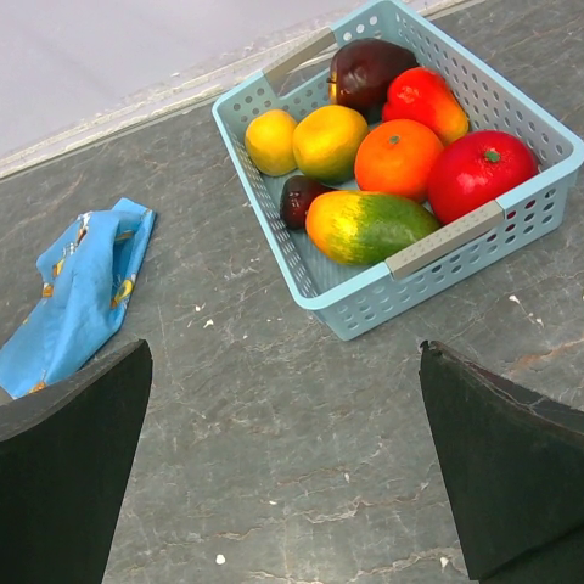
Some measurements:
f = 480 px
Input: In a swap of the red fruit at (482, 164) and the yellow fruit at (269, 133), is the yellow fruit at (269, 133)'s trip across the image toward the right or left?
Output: right
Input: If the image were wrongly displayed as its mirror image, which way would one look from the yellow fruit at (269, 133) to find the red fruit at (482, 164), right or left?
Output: left
